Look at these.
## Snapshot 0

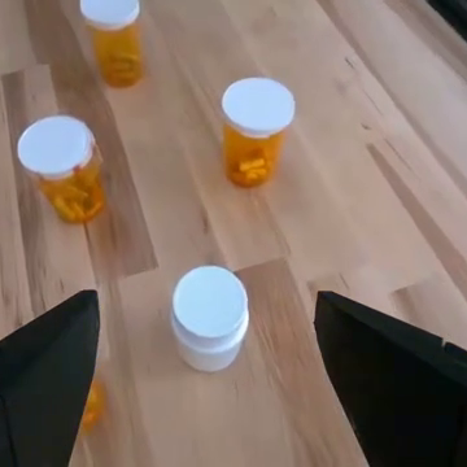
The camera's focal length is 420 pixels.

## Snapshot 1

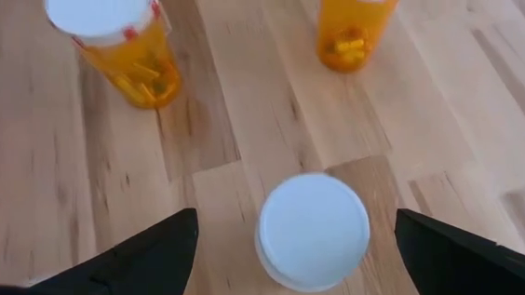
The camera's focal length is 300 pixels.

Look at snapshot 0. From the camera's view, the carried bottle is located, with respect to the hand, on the left.
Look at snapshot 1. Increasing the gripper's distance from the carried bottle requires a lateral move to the left.
